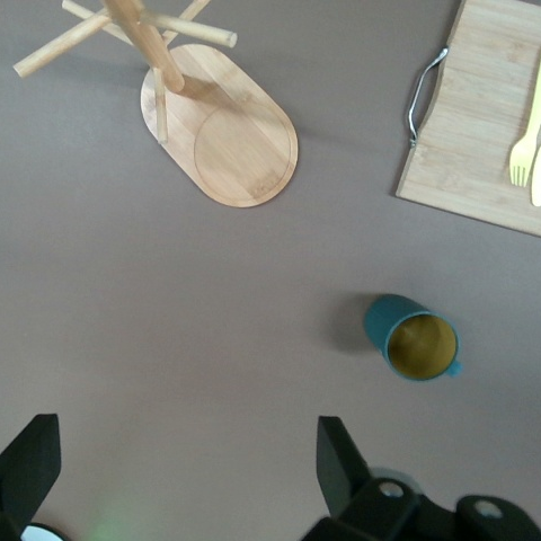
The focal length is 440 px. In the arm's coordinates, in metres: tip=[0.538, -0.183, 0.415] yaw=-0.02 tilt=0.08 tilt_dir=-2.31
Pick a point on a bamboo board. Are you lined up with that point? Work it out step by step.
Bamboo board: at (232, 140)
Spot straight below the gripper: (225, 274)
Offset right in the image ≈ 0.012 m
Offset up in the image ≈ 0.169 m
Image right, in the arm's axes = (cos(yaw), sin(yaw)) = (cos(-0.02), sin(-0.02)) = (1.000, -0.020)
Image up, in the arm's axes = (-sin(yaw), cos(yaw)) = (0.020, 1.000)
Move = offset right × image right + offset up × image up = 0.012 × (1.000, -0.020) + 0.169 × (0.020, 1.000) = (0.015, 0.169) m
New position = tip + move = (0.538, -0.183) + (0.015, 0.169) = (0.553, -0.014) m
Distance to move = √(0.015² + 0.169²) = 0.170 m
Lined up (within 0.02 m)? 0.170 ≥ 0.02, so no
